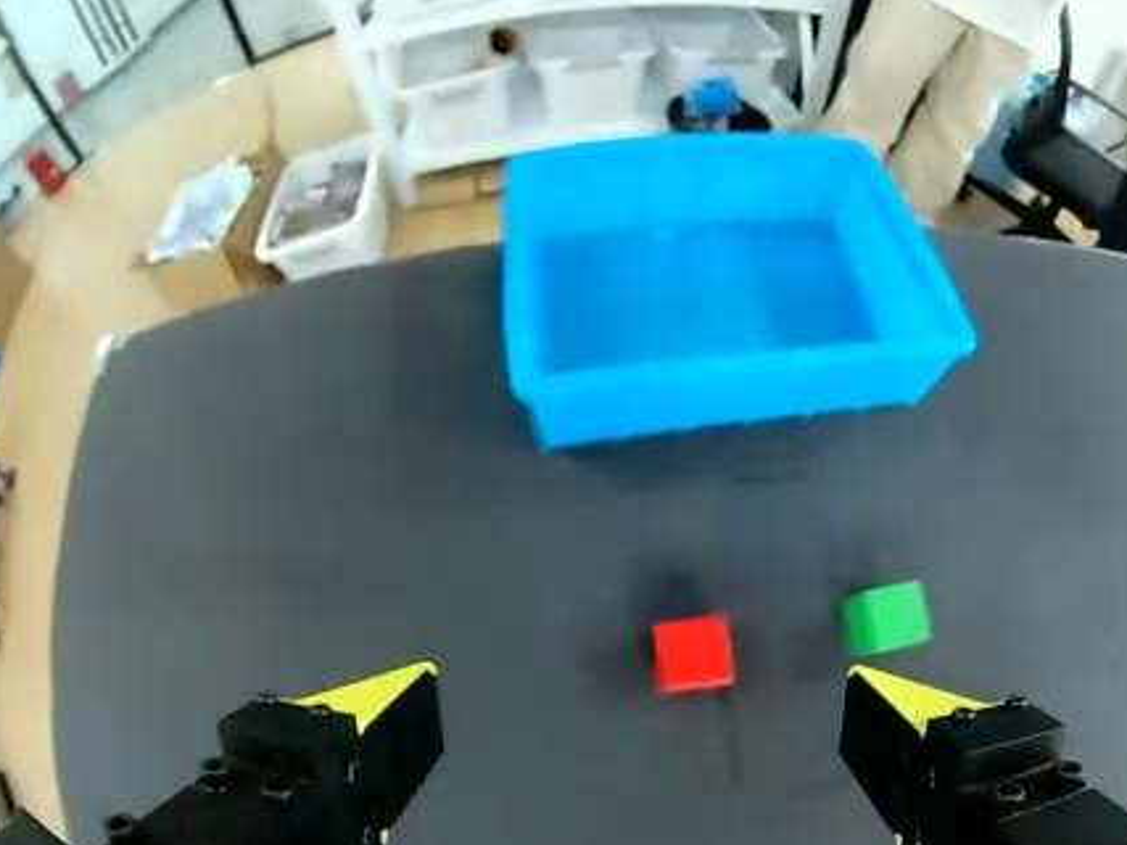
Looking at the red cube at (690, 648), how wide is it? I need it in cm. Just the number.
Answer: 3.3
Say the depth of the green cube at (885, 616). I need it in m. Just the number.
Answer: 0.234
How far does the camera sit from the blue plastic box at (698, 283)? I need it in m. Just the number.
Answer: 0.333
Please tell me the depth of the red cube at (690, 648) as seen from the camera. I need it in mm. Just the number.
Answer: 229
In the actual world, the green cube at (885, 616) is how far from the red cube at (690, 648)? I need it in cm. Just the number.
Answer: 9.2
